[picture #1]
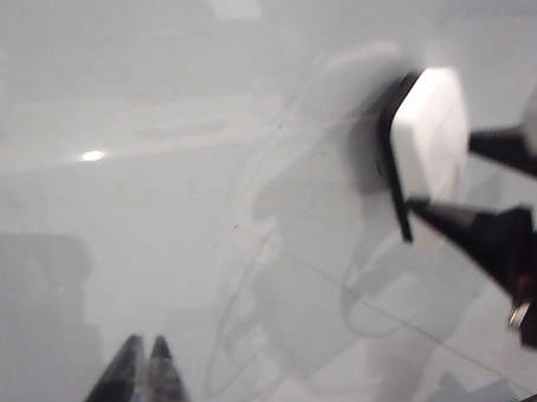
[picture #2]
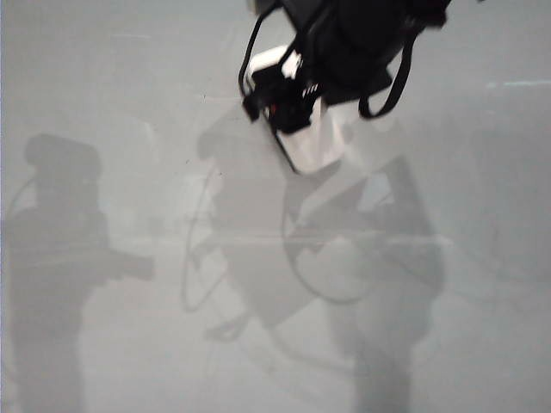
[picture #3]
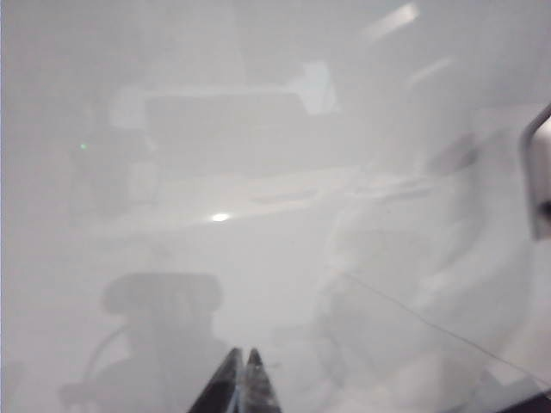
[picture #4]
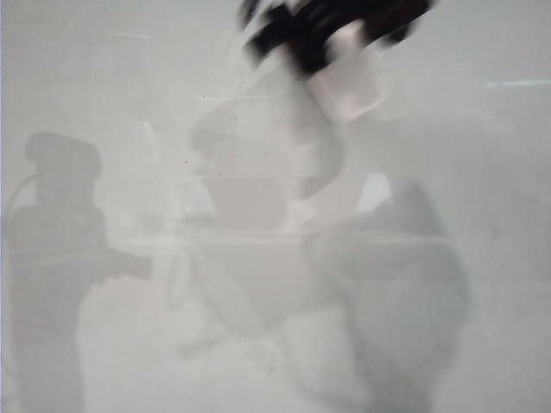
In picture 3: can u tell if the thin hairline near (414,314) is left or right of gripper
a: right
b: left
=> a: right
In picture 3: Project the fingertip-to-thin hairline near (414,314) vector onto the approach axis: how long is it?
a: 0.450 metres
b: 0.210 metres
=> b: 0.210 metres
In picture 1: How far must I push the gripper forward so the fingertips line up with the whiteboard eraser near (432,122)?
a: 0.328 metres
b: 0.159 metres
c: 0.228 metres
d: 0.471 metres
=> c: 0.228 metres
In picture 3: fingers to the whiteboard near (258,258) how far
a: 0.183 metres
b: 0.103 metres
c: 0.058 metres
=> a: 0.183 metres
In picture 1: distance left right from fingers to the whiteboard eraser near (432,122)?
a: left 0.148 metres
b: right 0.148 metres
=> b: right 0.148 metres
